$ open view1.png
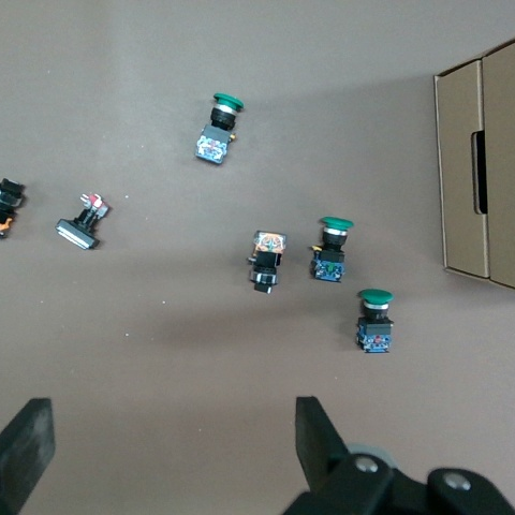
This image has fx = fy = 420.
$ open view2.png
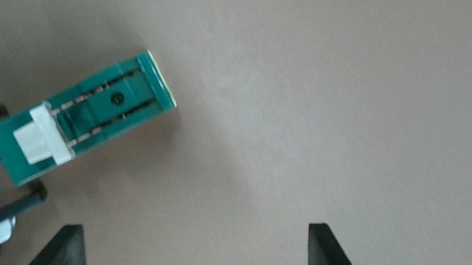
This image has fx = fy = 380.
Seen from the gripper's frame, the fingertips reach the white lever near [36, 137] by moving 10.2 cm left, 2.7 cm up and 7.6 cm forward.
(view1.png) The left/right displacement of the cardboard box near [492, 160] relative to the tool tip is 31.3 cm right.
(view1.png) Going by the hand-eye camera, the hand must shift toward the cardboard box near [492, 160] up.
